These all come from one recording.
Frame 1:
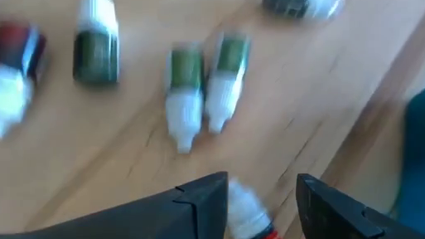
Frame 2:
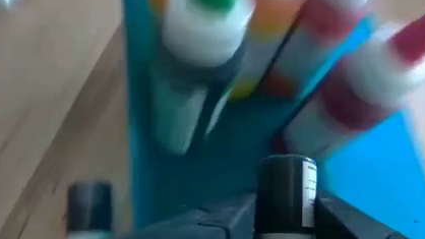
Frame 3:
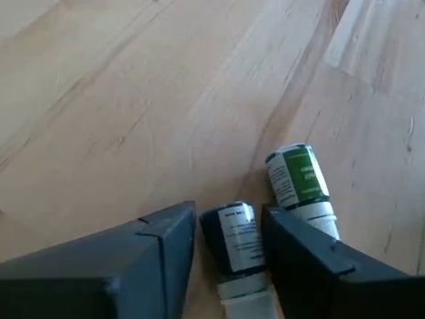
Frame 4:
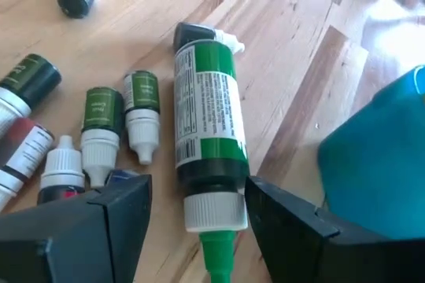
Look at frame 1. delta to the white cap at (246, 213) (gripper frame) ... Left by 0.008 m, down by 0.019 m, forward by 0.005 m
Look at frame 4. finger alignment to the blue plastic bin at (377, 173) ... Right by 0.082 m, up by 0.000 m
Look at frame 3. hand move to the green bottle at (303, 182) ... Right by 0.023 m, up by 0.015 m, back by 0.005 m
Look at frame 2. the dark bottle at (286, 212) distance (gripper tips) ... 0.012 m
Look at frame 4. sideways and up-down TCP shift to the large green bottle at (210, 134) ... Right by 0.004 m, up by 0.019 m
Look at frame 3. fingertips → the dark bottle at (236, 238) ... 0.018 m
